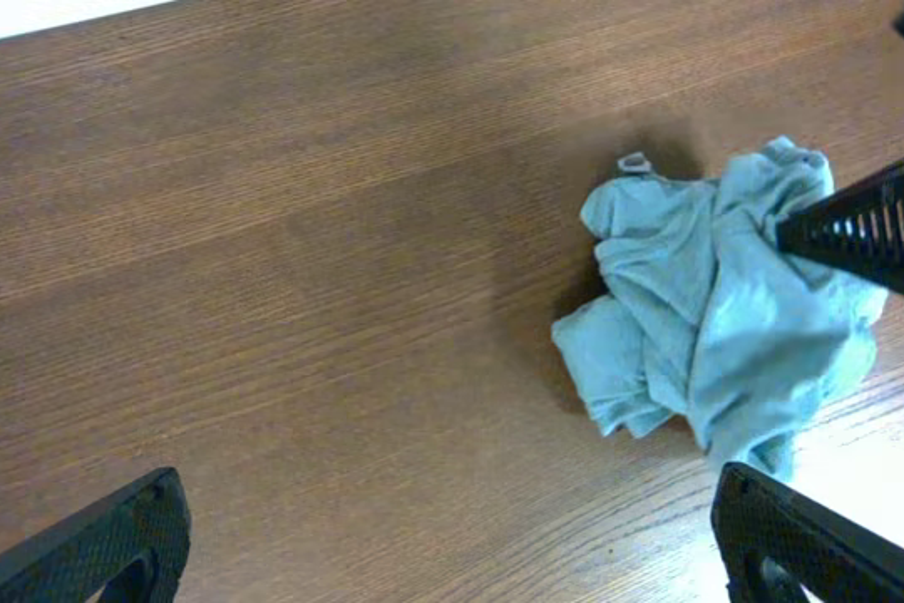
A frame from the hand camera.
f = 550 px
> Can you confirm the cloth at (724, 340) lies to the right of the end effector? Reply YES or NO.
YES
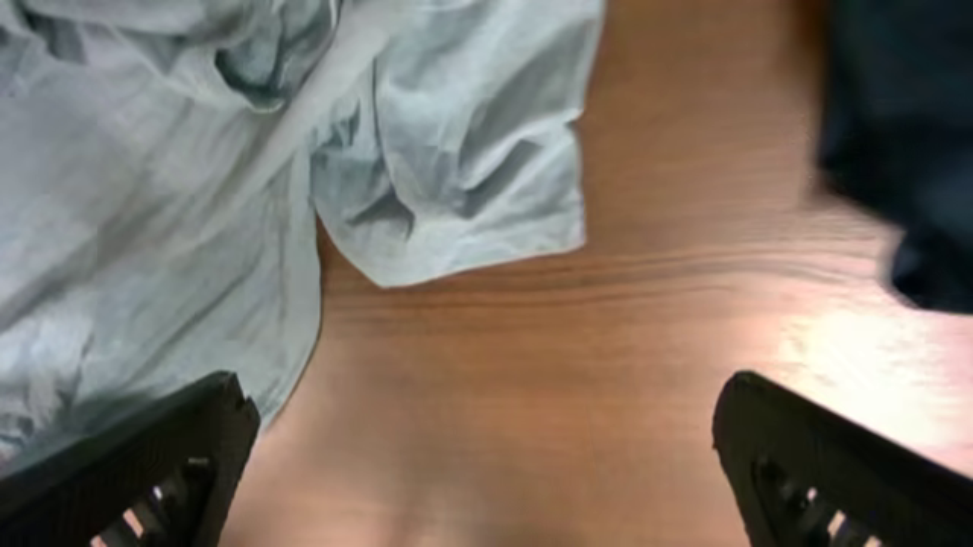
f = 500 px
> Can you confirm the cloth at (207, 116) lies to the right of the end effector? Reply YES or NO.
NO
